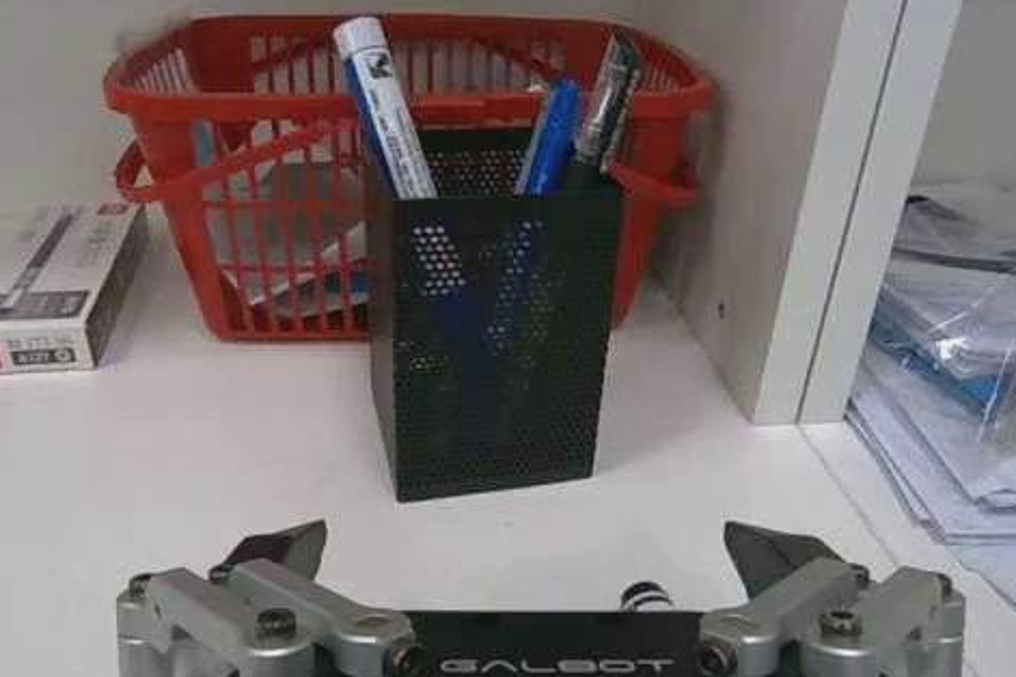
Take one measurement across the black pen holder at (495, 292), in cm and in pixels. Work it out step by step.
Physical size ≈ 12.9 cm
Opposite edges: (491, 130), (501, 488)
Size in pixels = √((501 - 491)² + (488 - 130)²) = 358 px
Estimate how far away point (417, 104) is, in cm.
30.5
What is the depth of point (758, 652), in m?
0.119
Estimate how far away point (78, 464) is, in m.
0.303
